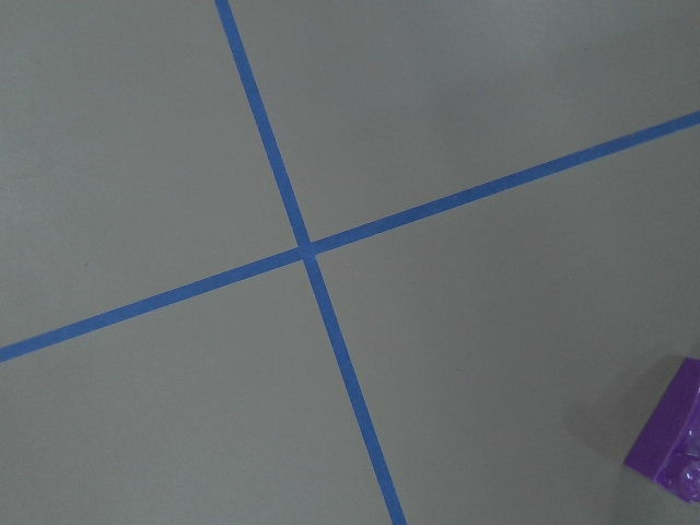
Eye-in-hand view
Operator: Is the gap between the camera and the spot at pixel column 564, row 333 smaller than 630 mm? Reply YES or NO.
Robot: YES
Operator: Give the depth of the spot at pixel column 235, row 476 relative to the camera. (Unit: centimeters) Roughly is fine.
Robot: approximately 37 cm
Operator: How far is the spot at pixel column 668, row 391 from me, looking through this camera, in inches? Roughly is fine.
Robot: approximately 15 in
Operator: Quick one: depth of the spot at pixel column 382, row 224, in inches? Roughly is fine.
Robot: approximately 15 in
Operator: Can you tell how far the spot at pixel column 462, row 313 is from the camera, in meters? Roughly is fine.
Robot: approximately 0.38 m
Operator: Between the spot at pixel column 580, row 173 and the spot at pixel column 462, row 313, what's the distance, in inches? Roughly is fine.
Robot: approximately 6 in
